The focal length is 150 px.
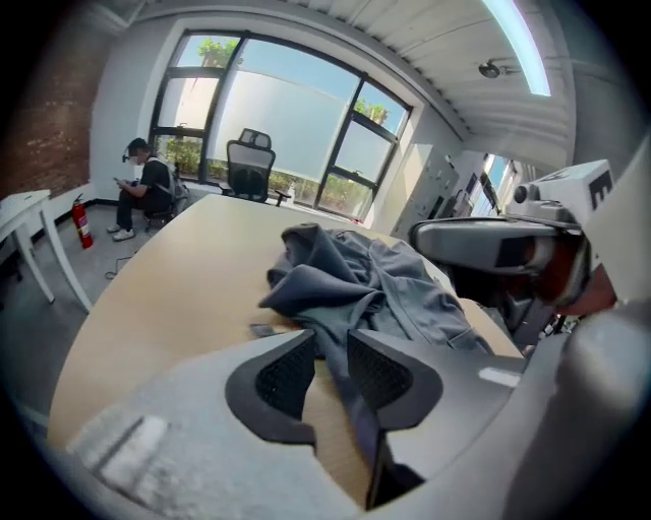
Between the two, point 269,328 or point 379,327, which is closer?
point 269,328

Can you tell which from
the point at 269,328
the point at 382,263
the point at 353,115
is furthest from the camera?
the point at 353,115

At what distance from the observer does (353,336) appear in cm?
9.4

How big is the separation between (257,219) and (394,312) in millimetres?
415

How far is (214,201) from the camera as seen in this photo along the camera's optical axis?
416 millimetres

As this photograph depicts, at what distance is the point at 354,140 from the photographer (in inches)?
74.30

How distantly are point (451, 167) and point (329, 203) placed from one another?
1.943 metres

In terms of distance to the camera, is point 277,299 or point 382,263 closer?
point 277,299

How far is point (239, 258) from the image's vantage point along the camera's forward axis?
25.5 cm

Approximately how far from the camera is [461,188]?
245.7 centimetres

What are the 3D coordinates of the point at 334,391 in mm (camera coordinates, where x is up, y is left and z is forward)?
(-144, -7, 132)

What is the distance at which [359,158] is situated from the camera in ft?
6.767

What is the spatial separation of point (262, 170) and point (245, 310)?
164.9cm

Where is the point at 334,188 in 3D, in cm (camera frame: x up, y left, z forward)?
(104.9, -9.9, 223.8)

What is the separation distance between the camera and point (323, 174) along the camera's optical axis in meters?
2.032

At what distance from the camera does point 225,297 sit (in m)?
0.181

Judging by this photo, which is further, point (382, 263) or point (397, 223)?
point (397, 223)

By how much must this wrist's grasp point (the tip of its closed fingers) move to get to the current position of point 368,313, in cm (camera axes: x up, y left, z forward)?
(-3.9, -5.8, 12.4)

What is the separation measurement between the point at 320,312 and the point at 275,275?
3.50 inches

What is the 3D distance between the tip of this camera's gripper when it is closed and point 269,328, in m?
0.097

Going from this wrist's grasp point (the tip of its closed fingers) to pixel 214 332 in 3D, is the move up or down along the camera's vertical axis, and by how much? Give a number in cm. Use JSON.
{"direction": "down", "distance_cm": 3.2}

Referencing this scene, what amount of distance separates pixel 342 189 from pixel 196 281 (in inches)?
94.90

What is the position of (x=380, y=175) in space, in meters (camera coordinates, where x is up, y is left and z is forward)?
(1.320, -0.860, 2.242)

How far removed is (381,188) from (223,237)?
249.3cm

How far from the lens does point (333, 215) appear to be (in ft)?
7.629

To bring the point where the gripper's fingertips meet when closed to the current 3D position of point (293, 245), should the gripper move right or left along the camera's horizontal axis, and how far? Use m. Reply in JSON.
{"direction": "left", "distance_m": 0.070}

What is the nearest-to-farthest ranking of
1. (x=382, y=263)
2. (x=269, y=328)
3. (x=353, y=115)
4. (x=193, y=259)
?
(x=269, y=328) < (x=193, y=259) < (x=382, y=263) < (x=353, y=115)
